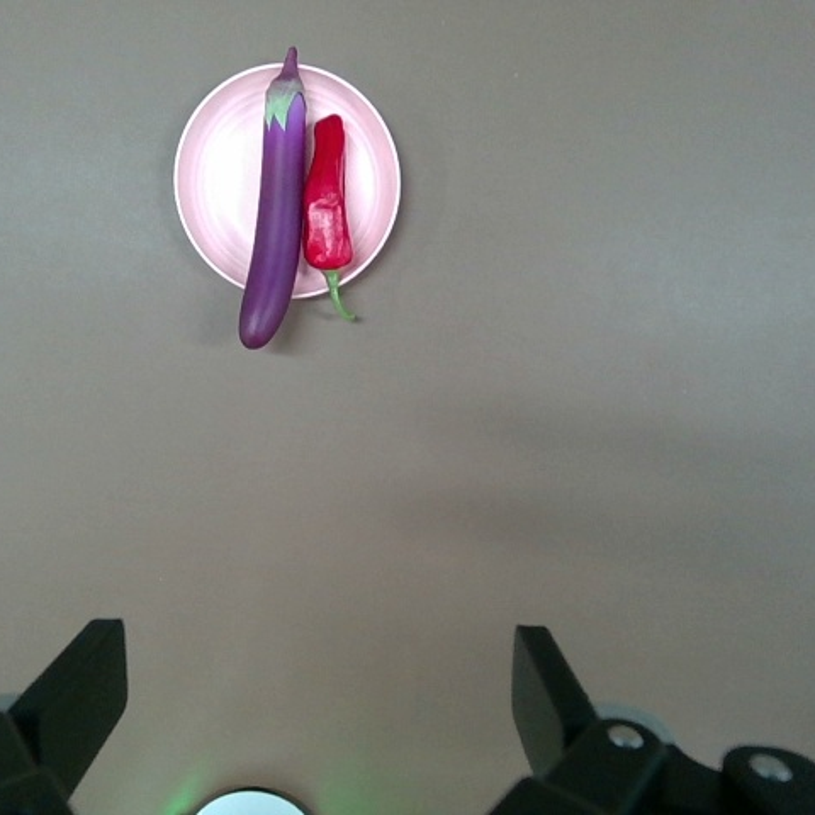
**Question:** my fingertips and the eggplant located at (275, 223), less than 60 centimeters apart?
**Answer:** Yes

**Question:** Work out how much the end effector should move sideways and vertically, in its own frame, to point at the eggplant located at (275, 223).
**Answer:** Left: 6.2 centimeters, up: 18.7 centimeters

